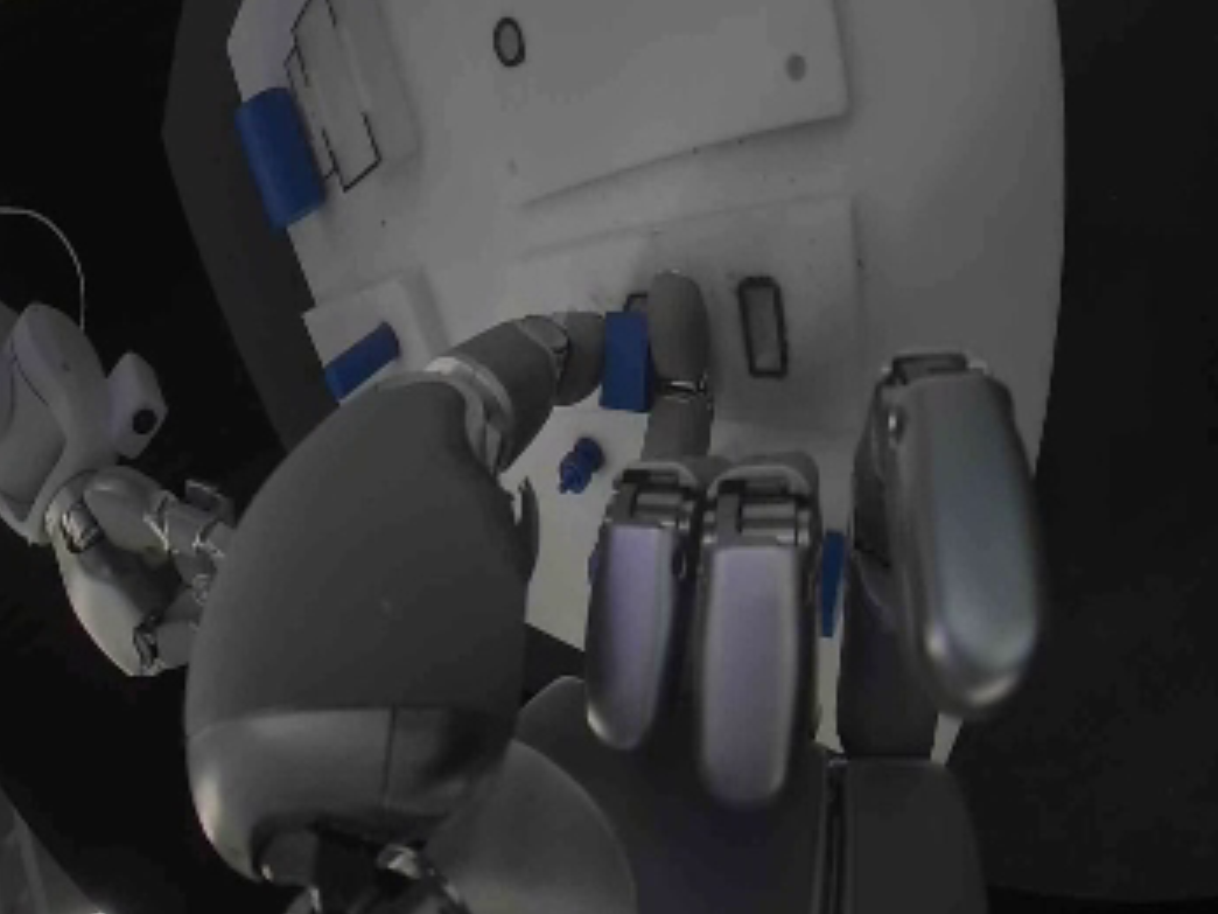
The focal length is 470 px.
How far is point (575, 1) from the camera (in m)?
0.109
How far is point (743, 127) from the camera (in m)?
0.101
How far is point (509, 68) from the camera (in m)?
0.130
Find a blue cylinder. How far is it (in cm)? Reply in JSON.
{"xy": [362, 358], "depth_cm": 21.5}
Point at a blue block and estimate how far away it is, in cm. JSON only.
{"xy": [271, 127], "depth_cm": 20.1}
